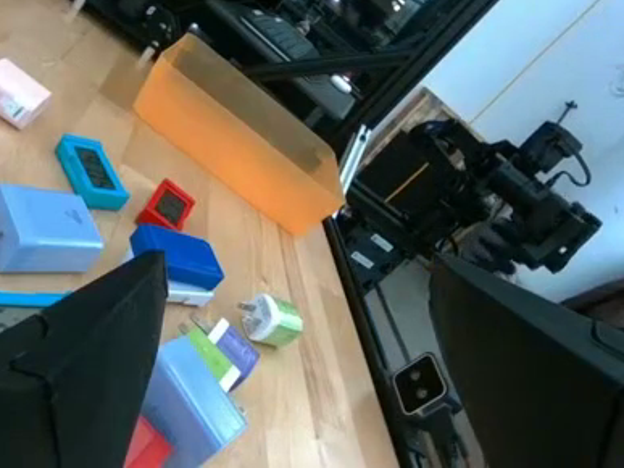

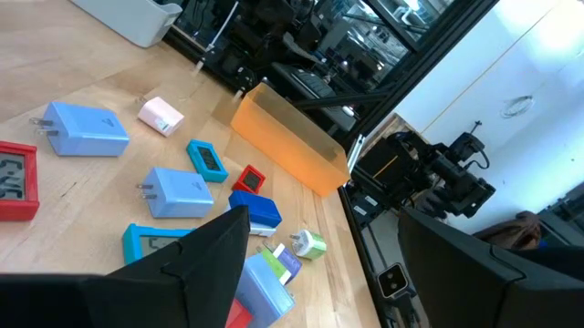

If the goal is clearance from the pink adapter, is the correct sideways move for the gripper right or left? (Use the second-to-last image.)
Right

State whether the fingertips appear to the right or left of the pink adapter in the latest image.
Right

